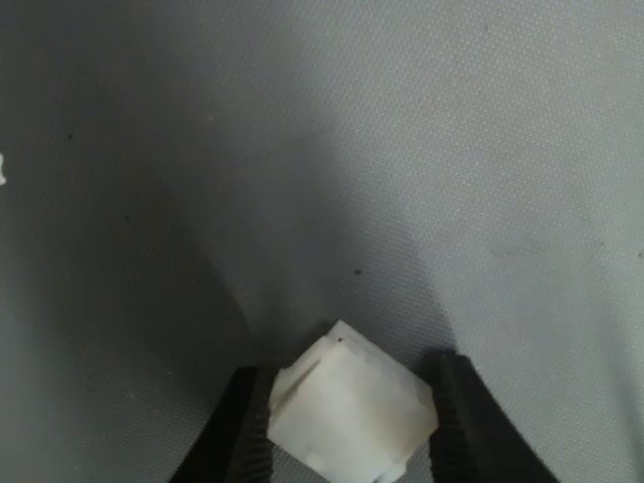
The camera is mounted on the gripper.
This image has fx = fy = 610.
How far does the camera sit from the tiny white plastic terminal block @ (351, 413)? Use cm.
Roughly 11.2 centimetres
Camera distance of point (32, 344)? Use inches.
Roughly 4.9 inches
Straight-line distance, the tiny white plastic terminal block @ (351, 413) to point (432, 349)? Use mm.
Roughly 21 millimetres
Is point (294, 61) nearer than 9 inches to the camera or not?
Yes
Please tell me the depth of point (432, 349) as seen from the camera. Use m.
Roughly 0.122 metres
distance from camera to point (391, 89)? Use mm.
Roughly 108 millimetres
